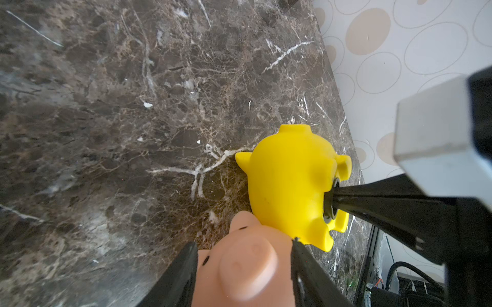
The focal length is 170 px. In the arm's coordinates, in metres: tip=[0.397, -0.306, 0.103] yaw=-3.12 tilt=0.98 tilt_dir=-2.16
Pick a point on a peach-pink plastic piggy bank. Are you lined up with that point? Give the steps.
Peach-pink plastic piggy bank: at (243, 273)
Spot straight below the gripper: (181, 232)
Offset right in the picture ~ 0.006 m
Offset up in the picture ~ -0.013 m
Picture right, in the arm's axes = (cos(yaw), sin(yaw)) = (cos(-3.12), sin(-3.12)) = (-1.000, -0.022)
Picture up, in the arm's axes = (-sin(yaw), cos(yaw)) = (0.022, -1.000)
Move = offset right * picture right + offset up * picture up = 0.006 * (-1.000, -0.022) + (-0.013) * (0.022, -1.000) = (-0.006, 0.013) m
New position = tip + move = (0.397, -0.306) + (-0.006, 0.013) = (0.391, -0.293) m
Length of the move = sqrt((-0.006)**2 + 0.013**2) = 0.014 m
Lined up (within 0.02 m)? 0.014 < 0.02, so yes
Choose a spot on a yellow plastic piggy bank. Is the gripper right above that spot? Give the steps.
Yellow plastic piggy bank: at (293, 166)
Spot straight below the gripper: (181, 232)
Offset right in the picture ~ 0.058 m
Offset up in the picture ~ 0.053 m
Picture right, in the arm's axes = (cos(yaw), sin(yaw)) = (cos(-3.12), sin(-3.12)) = (-1.000, -0.022)
Picture up, in the arm's axes = (-sin(yaw), cos(yaw)) = (0.022, -1.000)
Move = offset right * picture right + offset up * picture up = 0.058 * (-1.000, -0.022) + 0.053 * (0.022, -1.000) = (-0.057, -0.054) m
New position = tip + move = (0.397, -0.306) + (-0.057, -0.054) = (0.340, -0.360) m
Length of the move = sqrt((-0.057)**2 + (-0.054)**2) = 0.079 m
Lined up (within 0.02 m)? 0.079 >= 0.02, so no
